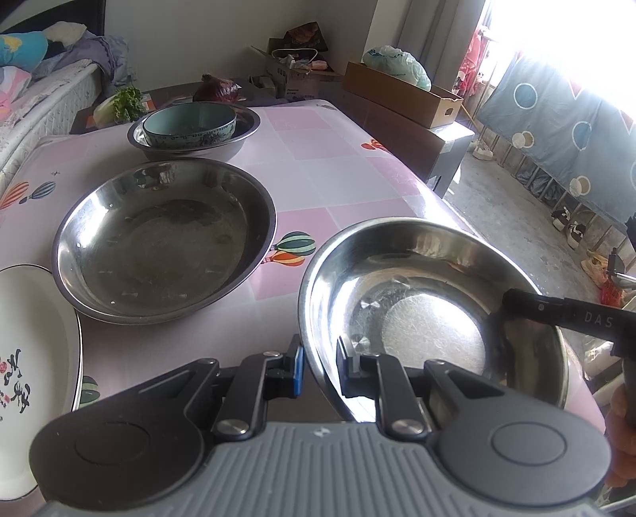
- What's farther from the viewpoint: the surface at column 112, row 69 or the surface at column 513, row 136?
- the surface at column 513, row 136
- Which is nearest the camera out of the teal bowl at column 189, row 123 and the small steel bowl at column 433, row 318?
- the small steel bowl
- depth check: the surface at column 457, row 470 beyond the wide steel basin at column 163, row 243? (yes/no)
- no
